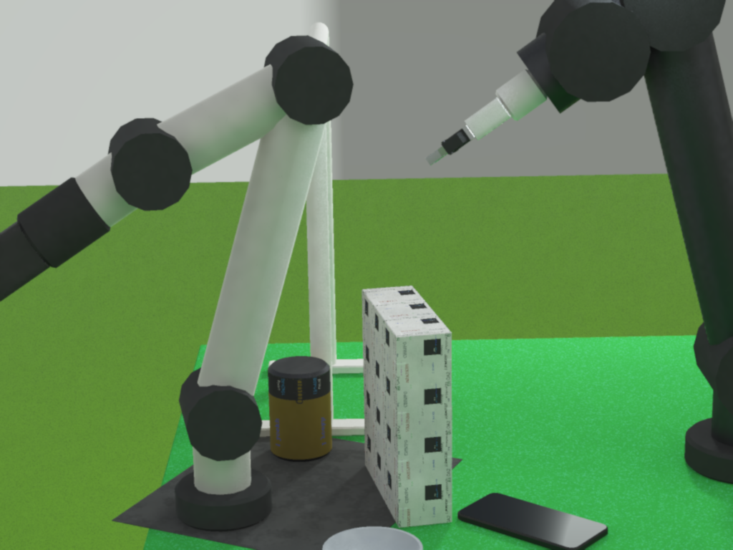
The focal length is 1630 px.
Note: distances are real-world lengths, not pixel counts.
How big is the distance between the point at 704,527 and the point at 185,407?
567 millimetres

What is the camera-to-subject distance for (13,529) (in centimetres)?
328.0

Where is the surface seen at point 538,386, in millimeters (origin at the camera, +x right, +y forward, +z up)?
(229, 2169, -148)

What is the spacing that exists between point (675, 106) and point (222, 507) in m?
0.647

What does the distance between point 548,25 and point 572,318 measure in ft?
9.401

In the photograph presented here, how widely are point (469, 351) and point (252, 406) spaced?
649 millimetres

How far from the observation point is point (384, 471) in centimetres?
180.6

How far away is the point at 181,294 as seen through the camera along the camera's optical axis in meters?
4.847

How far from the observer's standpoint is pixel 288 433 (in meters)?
1.918

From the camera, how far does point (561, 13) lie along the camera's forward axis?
1725 millimetres

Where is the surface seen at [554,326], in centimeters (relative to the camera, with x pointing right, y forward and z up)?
(51.7, 448.7, -14.3)

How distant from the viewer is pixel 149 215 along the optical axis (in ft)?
19.010

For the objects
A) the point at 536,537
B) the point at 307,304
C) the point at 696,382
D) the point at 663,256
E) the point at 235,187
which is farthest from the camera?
the point at 235,187

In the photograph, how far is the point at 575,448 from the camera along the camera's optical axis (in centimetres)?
195.7

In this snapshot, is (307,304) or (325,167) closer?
(325,167)

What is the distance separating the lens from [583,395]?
2.132m

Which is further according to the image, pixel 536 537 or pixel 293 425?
pixel 293 425
